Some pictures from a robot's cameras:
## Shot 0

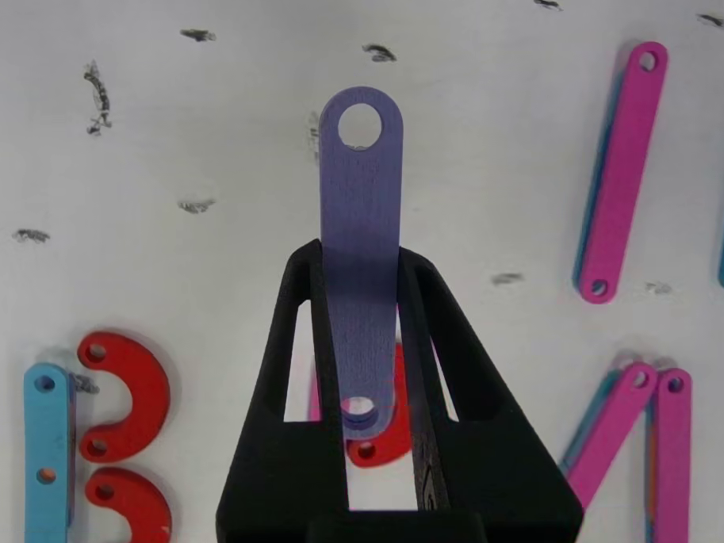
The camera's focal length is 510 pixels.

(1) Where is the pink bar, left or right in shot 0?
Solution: Right
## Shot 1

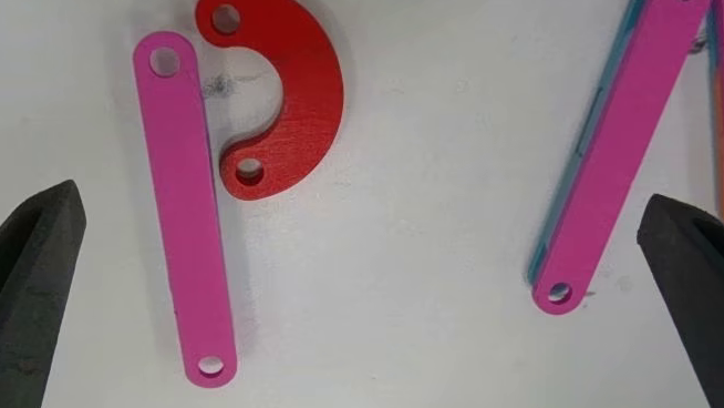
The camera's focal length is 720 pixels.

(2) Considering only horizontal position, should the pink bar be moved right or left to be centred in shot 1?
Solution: Right
